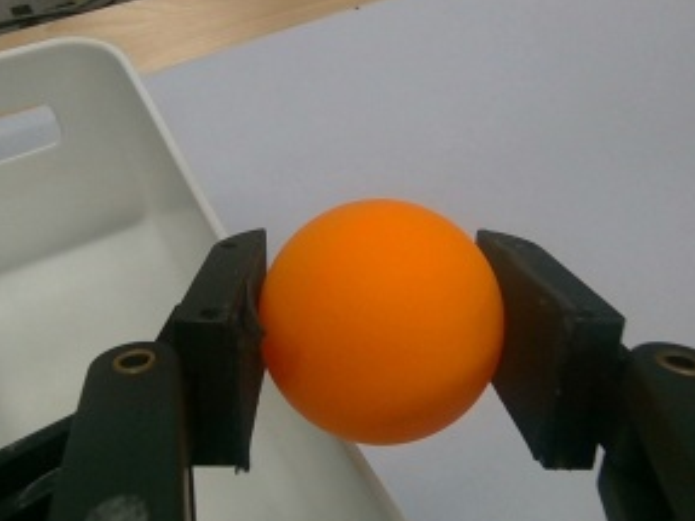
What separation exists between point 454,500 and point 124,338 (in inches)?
6.12

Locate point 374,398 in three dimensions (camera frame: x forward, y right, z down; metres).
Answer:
(0.082, 0.004, 0.022)

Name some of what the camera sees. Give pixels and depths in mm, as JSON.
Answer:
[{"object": "orange ball", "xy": [381, 318], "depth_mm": 81}]

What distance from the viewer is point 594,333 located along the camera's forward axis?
75 millimetres

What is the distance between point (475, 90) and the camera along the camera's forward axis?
1.127 feet

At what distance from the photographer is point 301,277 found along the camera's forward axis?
87 mm

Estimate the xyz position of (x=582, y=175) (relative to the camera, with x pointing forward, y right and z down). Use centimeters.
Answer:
(31.5, 13.7, -4.9)

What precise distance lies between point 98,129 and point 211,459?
176 millimetres

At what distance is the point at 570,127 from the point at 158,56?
27.6 centimetres

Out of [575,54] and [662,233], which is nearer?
[662,233]

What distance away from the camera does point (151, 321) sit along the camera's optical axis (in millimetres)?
233

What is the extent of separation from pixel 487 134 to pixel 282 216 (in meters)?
0.139

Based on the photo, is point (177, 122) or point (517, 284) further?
point (177, 122)

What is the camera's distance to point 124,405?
62 mm

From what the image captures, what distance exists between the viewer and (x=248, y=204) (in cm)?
27.8

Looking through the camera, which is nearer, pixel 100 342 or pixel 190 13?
pixel 100 342

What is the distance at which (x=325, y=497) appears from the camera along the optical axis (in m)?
0.206

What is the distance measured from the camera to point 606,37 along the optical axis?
1.277 ft
